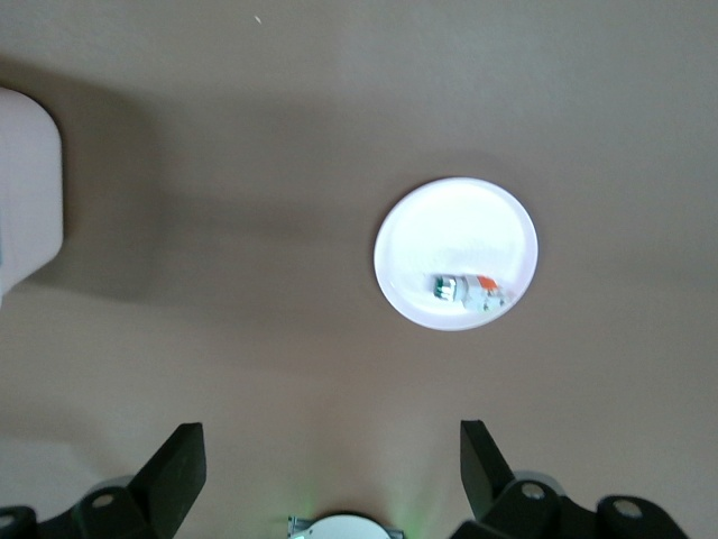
How far does the hand need to go straight ahead to be even with the white plate at 457,225? (in centimetres) 34.2 centimetres
Give the lateral move that would center the gripper on the white plate at 457,225. (in centimetres) 12.3 centimetres to the right
What vertical correction in the tool frame aligns the tool tip with the white plate at 457,225? (in centimetres) 7.3 centimetres up
